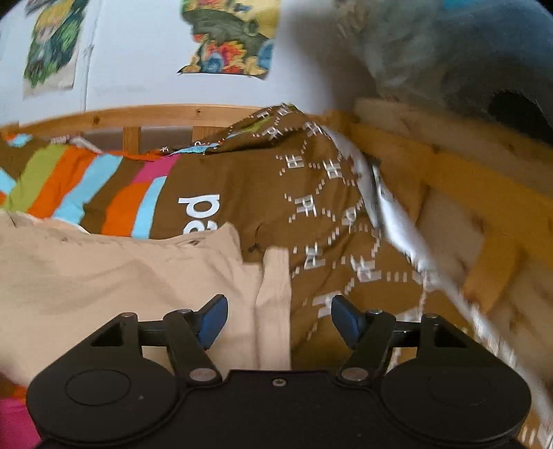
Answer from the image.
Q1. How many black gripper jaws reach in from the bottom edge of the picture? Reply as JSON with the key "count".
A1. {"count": 2}

Q2. What is the distance between the camera and the point at (x=250, y=230)?
A2. 13.6 inches

Q3. Has the point at (x=409, y=286) got more than 11 inches of space between it and the camera?
A3. no

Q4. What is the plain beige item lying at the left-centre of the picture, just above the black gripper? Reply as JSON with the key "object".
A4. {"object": "garment"}

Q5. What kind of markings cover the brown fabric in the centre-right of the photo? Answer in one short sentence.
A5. It has small white printed characters and lines running across it.

Q6. Which sits closer to the camera, the point at (x=300, y=188) or the beige garment at pixel (x=114, y=276), in this frame?
A6. the beige garment at pixel (x=114, y=276)

Q7. the depth at the point at (x=424, y=171)?
A7. 12.4 inches

